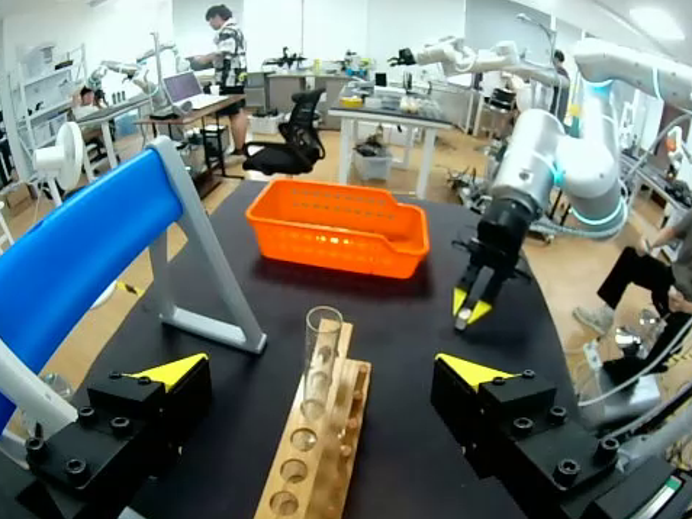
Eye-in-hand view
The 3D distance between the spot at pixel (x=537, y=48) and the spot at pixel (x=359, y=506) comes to 5.89 metres.
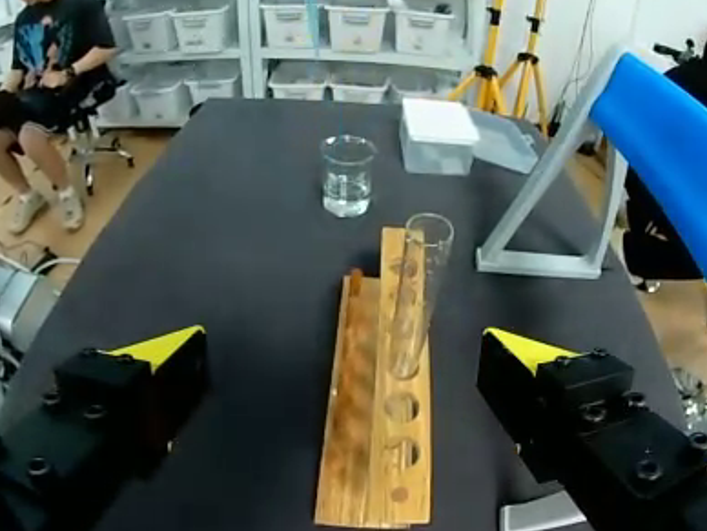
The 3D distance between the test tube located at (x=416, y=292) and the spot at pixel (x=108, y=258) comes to 0.39 metres.
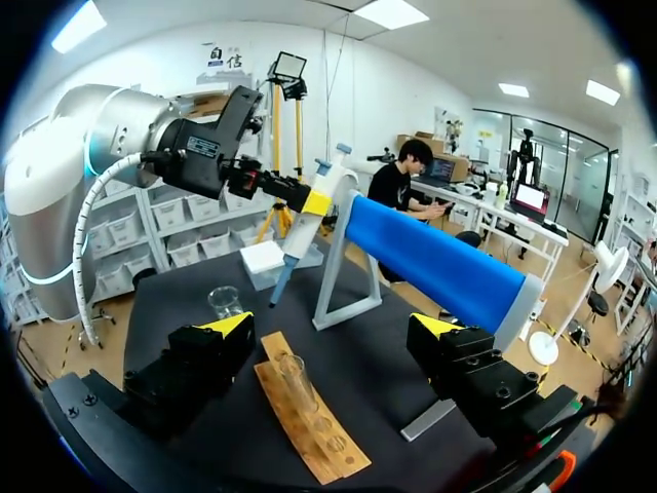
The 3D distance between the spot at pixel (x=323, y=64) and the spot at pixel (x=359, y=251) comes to 2.27 metres.
